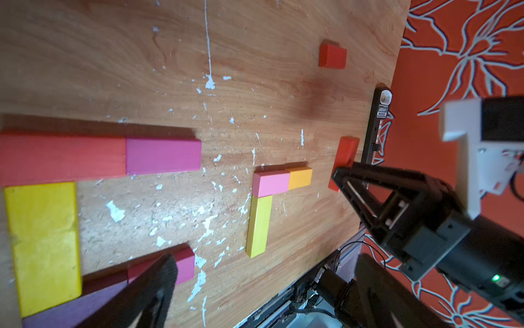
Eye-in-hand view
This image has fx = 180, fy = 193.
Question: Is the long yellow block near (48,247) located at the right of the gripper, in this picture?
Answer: No

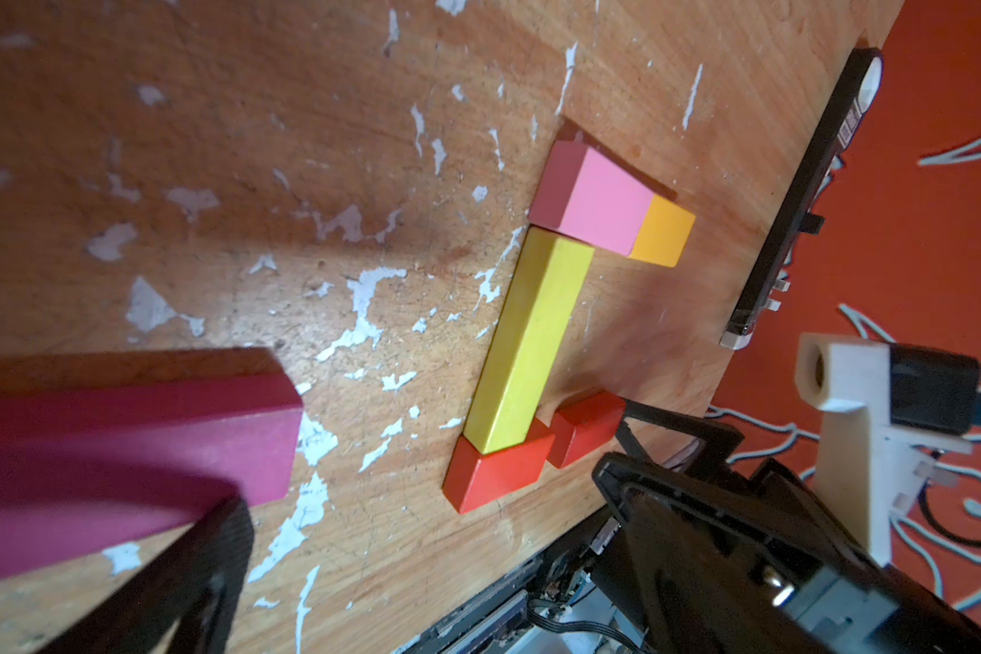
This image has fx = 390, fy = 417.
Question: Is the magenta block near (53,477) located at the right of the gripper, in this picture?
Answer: No

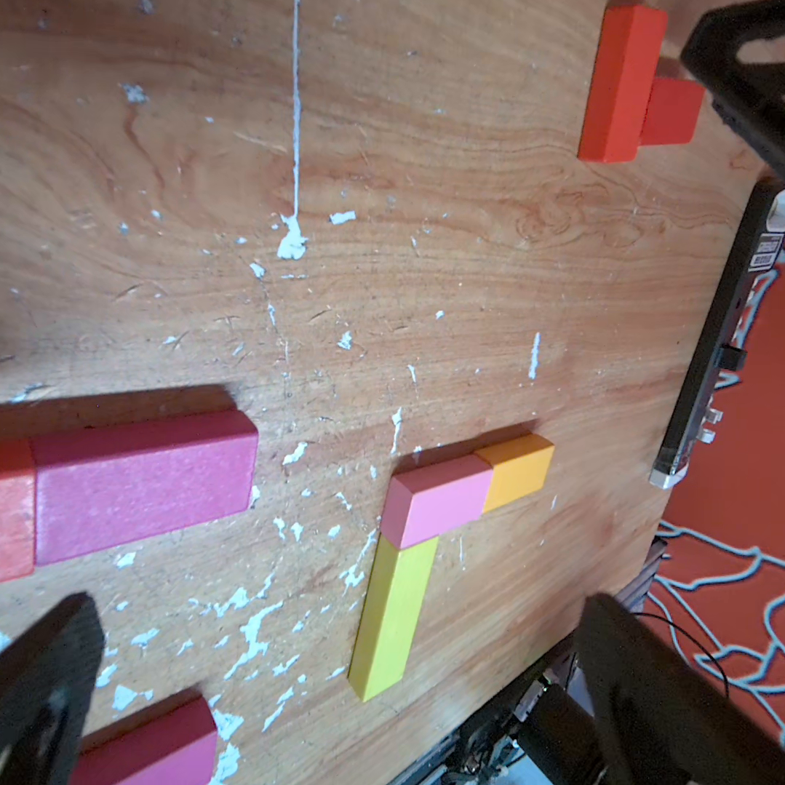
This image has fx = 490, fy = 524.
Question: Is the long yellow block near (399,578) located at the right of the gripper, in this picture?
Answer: Yes

